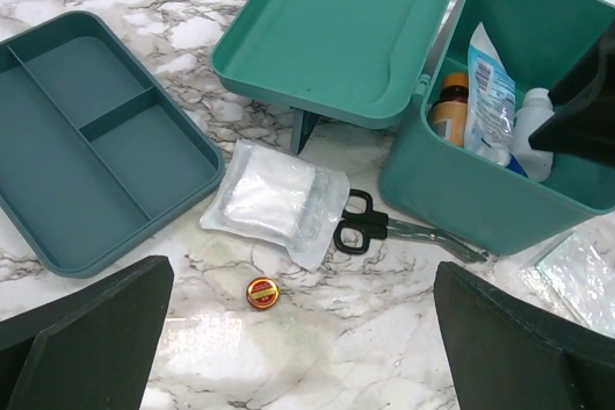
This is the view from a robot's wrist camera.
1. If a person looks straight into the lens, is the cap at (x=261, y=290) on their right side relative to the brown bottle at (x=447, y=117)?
yes
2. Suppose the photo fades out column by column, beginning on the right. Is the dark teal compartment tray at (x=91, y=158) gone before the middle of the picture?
no
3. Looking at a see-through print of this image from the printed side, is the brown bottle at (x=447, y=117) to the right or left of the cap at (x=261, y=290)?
right
